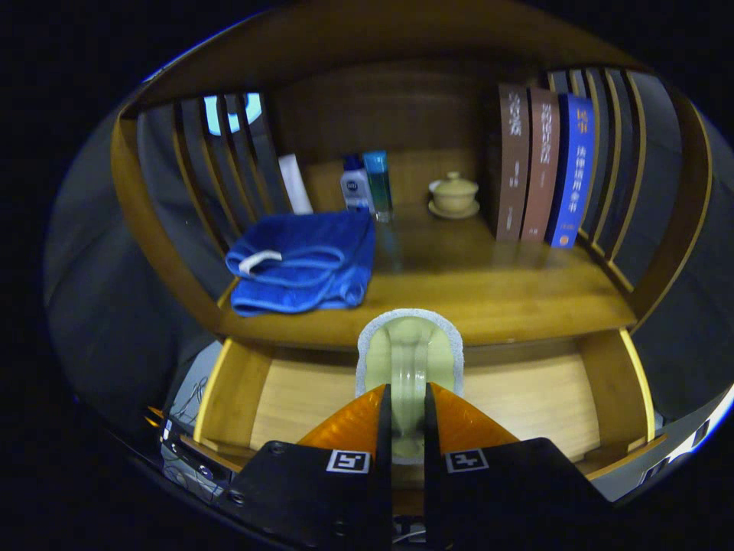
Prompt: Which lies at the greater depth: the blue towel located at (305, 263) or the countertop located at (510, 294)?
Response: blue towel

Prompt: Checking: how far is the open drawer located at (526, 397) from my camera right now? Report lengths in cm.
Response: 23.1

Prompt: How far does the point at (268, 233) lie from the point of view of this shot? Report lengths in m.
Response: 0.325

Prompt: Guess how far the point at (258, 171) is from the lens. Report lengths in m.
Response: 0.376

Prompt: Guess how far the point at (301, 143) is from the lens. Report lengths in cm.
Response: 42.1

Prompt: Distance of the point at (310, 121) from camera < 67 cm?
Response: yes

